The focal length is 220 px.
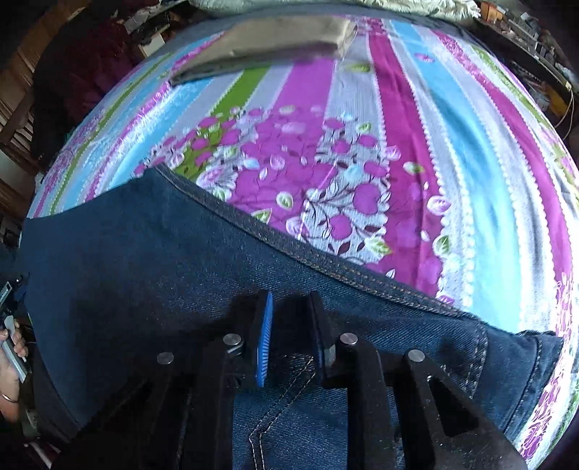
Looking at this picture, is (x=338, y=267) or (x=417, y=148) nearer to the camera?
(x=338, y=267)

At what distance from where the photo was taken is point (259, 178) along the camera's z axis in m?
0.174

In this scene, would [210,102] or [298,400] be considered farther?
[210,102]

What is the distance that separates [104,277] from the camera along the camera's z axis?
0.472 feet

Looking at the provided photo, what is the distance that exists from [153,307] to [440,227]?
212 millimetres

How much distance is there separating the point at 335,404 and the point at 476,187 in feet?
0.640

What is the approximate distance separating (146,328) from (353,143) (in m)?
0.218

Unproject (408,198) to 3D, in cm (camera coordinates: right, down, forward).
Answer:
(8.7, -3.1, 14.5)

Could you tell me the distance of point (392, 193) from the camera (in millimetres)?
148

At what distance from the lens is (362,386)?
5.4 centimetres

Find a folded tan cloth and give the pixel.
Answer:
(268, 47)

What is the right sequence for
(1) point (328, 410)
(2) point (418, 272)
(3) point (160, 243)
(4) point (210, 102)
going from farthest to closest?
1. (4) point (210, 102)
2. (3) point (160, 243)
3. (2) point (418, 272)
4. (1) point (328, 410)

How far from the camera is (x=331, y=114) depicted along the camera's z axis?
0.632 ft

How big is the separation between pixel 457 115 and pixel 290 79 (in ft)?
0.688

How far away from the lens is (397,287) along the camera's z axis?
118mm

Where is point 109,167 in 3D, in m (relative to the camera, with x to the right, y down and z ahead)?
(-0.255, -0.105, 0.226)

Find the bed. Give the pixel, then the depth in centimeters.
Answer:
(362,152), 16.7 centimeters

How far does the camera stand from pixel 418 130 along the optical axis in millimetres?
167

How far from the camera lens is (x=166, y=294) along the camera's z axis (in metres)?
0.136
